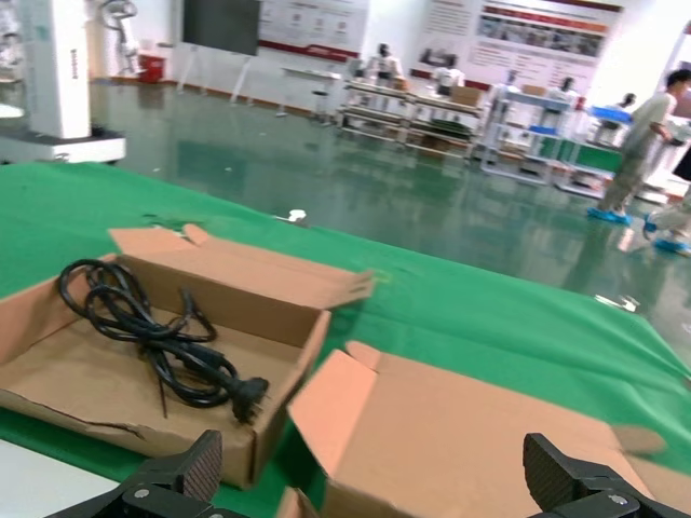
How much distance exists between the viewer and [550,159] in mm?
5658

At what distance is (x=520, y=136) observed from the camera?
5.785 metres

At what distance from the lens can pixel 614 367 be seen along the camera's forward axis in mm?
528

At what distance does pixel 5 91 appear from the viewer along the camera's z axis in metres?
4.593

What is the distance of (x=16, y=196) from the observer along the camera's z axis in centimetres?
68.0

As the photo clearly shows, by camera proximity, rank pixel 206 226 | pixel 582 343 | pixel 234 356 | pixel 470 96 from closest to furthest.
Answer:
pixel 234 356 < pixel 582 343 < pixel 206 226 < pixel 470 96

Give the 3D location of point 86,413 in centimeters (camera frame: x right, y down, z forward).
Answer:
(-19.7, 11.5, 31.6)

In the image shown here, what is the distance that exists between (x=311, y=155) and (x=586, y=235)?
3.133m

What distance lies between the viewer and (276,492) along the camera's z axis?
0.950 feet

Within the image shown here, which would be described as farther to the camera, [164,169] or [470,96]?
[470,96]

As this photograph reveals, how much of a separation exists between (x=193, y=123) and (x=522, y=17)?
4.647 meters

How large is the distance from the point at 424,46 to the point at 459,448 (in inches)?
264.11

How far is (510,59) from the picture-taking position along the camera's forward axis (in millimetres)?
5935

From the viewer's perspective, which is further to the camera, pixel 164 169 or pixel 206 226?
pixel 164 169

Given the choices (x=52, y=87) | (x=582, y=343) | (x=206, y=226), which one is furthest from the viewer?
(x=52, y=87)

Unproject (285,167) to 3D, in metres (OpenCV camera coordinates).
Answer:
(-0.643, -0.972, 4.376)

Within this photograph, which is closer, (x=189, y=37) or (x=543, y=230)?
(x=543, y=230)

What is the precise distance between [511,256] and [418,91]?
3805 mm

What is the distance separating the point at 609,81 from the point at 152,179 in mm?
6632

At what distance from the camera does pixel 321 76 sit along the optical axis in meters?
6.154

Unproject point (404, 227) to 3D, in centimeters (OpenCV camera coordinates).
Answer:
(46.4, -28.5, 348.9)

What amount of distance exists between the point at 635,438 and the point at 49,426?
1.632 ft

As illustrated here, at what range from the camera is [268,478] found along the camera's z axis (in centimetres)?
29.9
